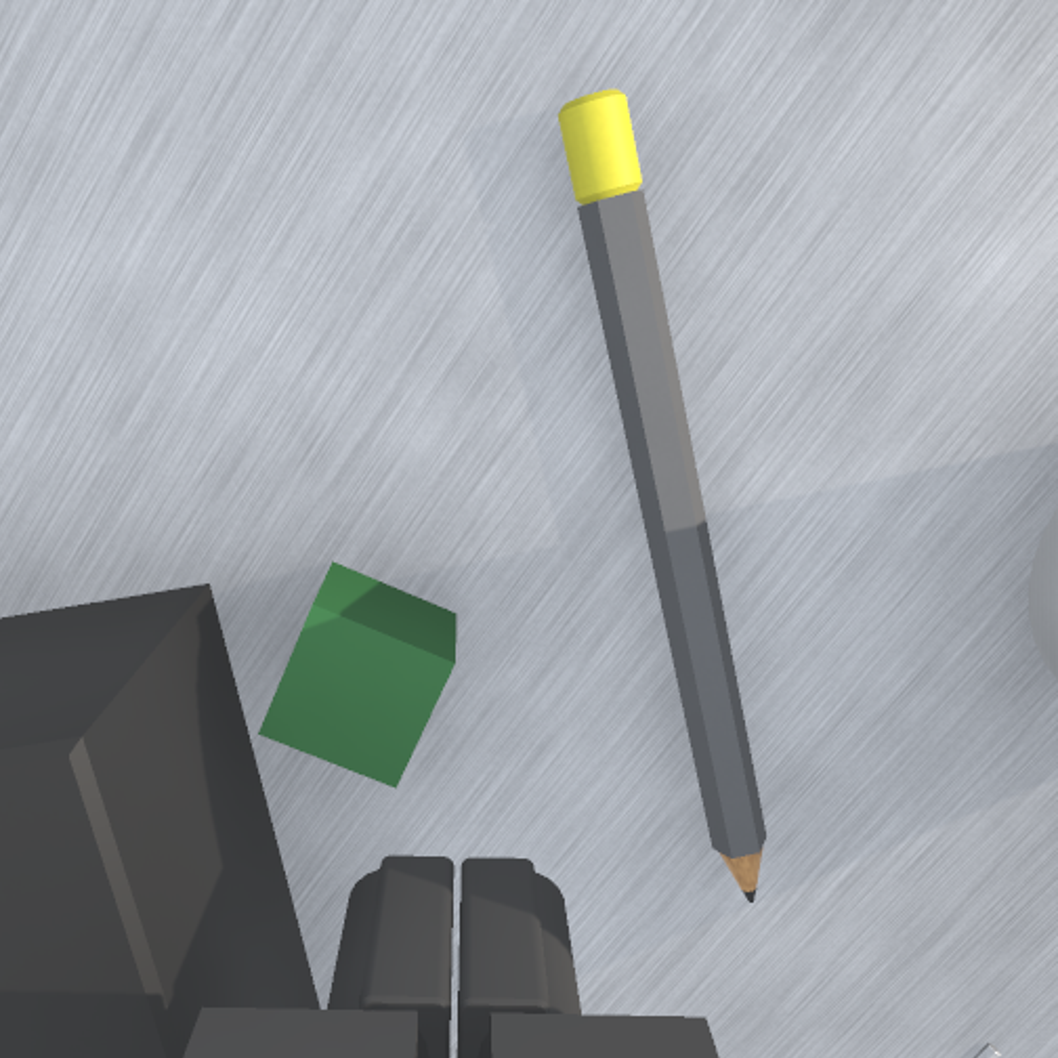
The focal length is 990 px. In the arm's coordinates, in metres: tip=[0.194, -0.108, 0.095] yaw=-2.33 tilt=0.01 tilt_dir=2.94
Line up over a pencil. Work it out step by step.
Pencil: pixel (664, 469)
Where the gripper would land: (458, 791)
Offset right in the image ≈ 0.031 m
Offset up in the image ≈ 0.062 m
Image right, in the arm's axes = (cos(yaw), sin(yaw)) = (cos(-2.33), sin(-2.33)) = (-0.688, -0.725)
Image up, in the arm's axes = (-sin(yaw), cos(yaw)) = (0.725, -0.688)
Move = offset right × image right + offset up × image up = 0.031 × (-0.688, -0.725) + 0.062 × (0.725, -0.688) = (0.024, -0.065) m
Target = tip + move = (0.194, -0.108) + (0.024, -0.065) = (0.218, -0.173) m
Distance to move = √(0.024² + (-0.065)²) = 0.069 m
Already lined up (within 0.02 m)? 0.069 ≥ 0.02, so no
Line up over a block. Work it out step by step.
Block: pixel (364, 676)
Where the gripper would land: (458, 791)
Offset right in the image ≈ -0.015 m
Offset up in the image ≈ 0.032 m
Image right, in the arm's axes = (cos(yaw), sin(yaw)) = (cos(-2.33), sin(-2.33)) = (-0.688, -0.725)
Image up, in the arm's axes = (-sin(yaw), cos(yaw)) = (0.725, -0.688)
Move = offset right × image right + offset up × image up = -0.015 × (-0.688, -0.725) + 0.032 × (0.725, -0.688) = (0.034, -0.011) m
Target = tip + move = (0.194, -0.108) + (0.034, -0.011) = (0.228, -0.119) m
Distance to move = √(0.034² + (-0.011)²) = 0.036 m
Already lined up (within 0.02 m)? 0.036 ≥ 0.02, so no
